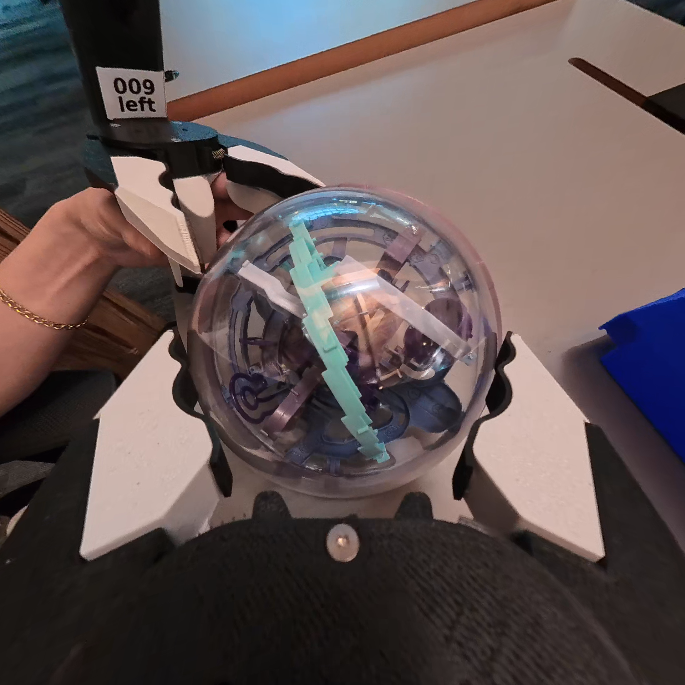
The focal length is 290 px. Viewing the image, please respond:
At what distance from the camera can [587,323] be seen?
0.241 meters

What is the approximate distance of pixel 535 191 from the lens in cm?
30.5

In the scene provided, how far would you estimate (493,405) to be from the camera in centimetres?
9.8

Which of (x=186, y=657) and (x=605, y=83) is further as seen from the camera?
(x=605, y=83)

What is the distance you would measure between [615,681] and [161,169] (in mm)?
231

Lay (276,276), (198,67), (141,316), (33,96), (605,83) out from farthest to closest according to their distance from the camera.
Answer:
(33,96) > (141,316) > (198,67) > (605,83) > (276,276)

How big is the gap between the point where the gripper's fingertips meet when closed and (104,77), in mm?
202

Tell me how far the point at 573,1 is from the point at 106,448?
81.3 centimetres

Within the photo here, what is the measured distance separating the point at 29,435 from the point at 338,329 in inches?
14.96

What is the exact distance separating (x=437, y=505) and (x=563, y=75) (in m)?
0.553

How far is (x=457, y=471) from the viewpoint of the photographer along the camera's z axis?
8.0 cm

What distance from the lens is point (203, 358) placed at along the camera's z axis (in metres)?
0.117

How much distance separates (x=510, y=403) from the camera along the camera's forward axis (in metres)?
0.083

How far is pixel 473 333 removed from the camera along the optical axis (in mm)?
115

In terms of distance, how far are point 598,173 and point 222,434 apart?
0.432m

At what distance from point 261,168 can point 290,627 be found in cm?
22.1

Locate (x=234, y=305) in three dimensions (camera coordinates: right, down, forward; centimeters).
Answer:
(-4.4, -1.5, 11.7)

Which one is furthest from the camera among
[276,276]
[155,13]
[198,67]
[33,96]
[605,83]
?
[33,96]

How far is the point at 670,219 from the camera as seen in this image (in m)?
0.274

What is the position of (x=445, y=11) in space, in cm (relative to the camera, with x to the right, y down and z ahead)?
(15.6, -50.1, 43.5)

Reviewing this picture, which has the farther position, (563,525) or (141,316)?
(141,316)

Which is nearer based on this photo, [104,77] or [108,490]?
[108,490]

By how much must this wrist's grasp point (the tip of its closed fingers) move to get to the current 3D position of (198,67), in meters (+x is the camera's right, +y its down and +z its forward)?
(-0.222, -0.409, 0.289)

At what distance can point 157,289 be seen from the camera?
4.080 ft

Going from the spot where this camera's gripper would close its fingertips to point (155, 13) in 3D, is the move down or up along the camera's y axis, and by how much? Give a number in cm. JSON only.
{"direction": "up", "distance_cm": 17.3}

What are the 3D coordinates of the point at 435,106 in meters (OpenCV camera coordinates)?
(0.124, -0.313, 0.382)

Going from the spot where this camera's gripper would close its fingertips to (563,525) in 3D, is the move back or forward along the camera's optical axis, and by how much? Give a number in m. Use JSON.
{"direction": "back", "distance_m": 0.097}
